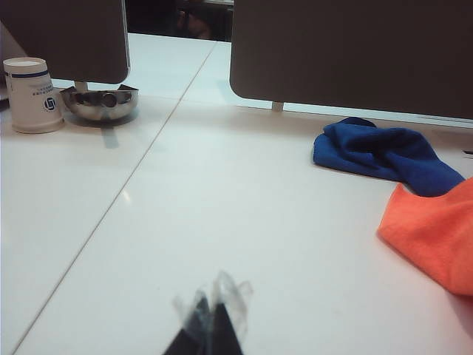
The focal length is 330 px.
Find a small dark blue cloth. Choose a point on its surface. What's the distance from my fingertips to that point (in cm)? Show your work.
Where the fingertips would meet: pixel (209, 312), depth ≈ 9.5 cm
Small dark blue cloth: pixel (397, 154), depth ≈ 48.6 cm
Forward = object depth - fingertip depth = 48.6 - 9.5 = 39.1 cm
Right of the fingertips ≈ 23.3 cm
Down from the fingertips ≈ -7.2 cm
Total distance = √(forward² + right² + down²) = √(39.1² + 23.3² + (-7.2)²) = 46.1 cm
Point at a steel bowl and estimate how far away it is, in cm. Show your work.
Pixel: (102, 105)
Edges: (99, 90), (100, 120)
Size in pixels = √((100 - 99)² + (120 - 90)²) = 30 px
Real size ≈ 4.7 cm
Distance = focal length · real size / size in pixels = 330 · 4.7 / 30 = 51.7 cm
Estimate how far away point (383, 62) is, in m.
0.623
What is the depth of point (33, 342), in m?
0.232
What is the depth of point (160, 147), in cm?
50.3
